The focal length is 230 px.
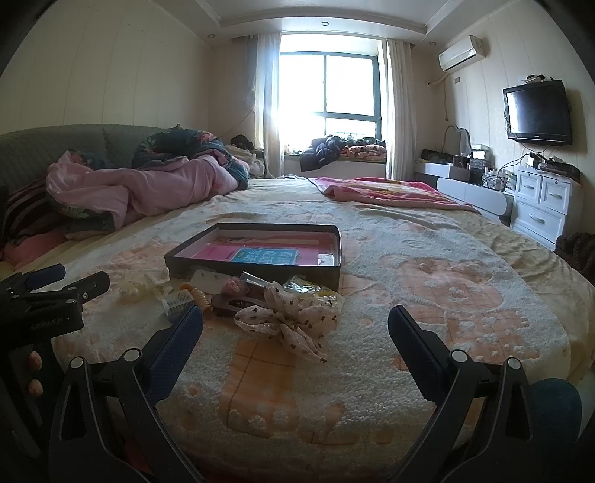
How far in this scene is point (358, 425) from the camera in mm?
137

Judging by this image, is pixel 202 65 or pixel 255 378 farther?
pixel 202 65

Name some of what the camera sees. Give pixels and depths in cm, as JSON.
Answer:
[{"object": "spotted fabric bow", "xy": [288, 320], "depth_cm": 23.0}]

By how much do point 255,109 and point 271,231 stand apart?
2.655 m

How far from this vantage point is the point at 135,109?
138.5 cm

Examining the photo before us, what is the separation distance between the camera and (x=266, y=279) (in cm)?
33.1

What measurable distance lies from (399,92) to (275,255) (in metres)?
3.047

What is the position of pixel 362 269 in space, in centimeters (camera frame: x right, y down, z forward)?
(12.1, 4.5, 39.8)

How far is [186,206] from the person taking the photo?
3.088 ft

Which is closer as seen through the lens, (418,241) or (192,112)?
(418,241)

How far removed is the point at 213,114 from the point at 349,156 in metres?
1.976

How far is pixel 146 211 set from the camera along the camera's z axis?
30.76 inches

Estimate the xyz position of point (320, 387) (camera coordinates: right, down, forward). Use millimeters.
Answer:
(23, 129, 176)

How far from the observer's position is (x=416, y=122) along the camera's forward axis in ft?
8.140

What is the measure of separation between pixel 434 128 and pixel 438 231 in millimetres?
2898

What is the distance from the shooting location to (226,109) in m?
2.667

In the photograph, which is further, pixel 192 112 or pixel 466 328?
pixel 192 112

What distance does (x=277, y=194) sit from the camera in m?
1.159
